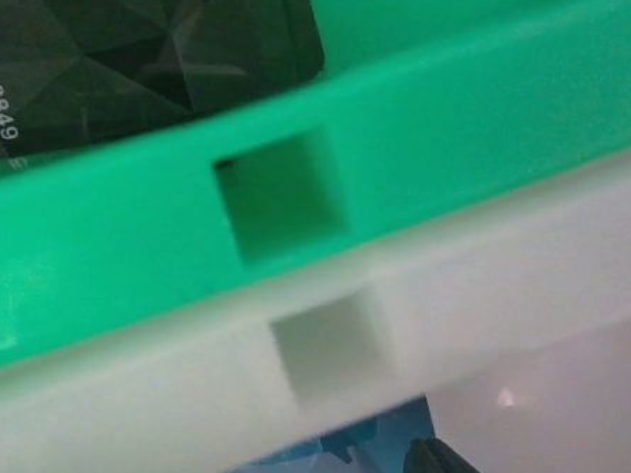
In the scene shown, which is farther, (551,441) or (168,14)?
(551,441)

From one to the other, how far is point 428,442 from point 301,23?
74 mm

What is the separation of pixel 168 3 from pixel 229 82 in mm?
16

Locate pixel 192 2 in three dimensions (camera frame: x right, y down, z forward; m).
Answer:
(-0.021, -0.039, 0.093)

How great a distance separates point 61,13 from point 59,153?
22 mm

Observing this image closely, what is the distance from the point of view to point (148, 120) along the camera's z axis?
9.4 cm

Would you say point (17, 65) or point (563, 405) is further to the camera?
point (563, 405)

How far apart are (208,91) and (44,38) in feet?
0.09

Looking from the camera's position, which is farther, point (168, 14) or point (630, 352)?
point (630, 352)

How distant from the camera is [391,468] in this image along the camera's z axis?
107 mm

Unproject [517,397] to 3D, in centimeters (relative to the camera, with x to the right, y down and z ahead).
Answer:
(4.9, 3.9, 13.6)

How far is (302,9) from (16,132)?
53 millimetres

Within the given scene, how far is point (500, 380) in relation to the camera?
13.4 cm

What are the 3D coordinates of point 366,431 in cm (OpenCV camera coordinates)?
(1.0, 3.7, 10.5)

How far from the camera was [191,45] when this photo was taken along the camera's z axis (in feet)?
0.31

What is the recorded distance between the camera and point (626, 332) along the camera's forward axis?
140 mm

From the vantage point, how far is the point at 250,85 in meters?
0.10

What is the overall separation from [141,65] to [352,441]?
0.257 ft

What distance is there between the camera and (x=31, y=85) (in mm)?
89

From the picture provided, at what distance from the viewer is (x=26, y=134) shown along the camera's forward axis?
9.0 cm

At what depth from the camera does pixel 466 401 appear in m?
0.13
